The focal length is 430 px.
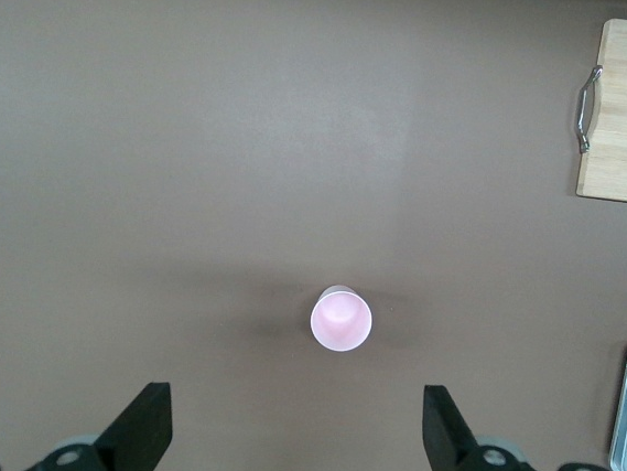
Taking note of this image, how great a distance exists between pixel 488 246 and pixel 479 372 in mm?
187

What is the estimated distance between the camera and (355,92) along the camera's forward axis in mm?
578

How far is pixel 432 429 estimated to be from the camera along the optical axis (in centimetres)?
13.7

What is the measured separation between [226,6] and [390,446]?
0.666 meters

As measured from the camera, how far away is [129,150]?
589 millimetres

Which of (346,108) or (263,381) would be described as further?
(263,381)

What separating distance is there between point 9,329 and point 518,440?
76.5cm

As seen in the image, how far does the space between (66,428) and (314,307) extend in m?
0.407

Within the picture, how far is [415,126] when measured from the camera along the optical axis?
0.583m

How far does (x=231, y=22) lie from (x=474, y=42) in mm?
329

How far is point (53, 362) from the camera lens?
623mm

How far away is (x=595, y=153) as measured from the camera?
0.579m

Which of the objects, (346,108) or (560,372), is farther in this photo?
(560,372)

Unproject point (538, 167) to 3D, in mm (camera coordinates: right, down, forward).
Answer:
(317, -96, 588)

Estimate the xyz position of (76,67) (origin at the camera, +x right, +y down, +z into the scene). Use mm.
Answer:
(-318, -225, 577)

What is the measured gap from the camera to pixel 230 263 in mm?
606

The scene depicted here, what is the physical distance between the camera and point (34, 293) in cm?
61.2

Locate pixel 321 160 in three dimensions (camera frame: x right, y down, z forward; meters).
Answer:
(0.011, -0.103, 0.589)

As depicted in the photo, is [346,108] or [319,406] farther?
[319,406]

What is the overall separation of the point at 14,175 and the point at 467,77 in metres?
0.636

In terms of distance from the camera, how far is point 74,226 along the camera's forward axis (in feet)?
1.971
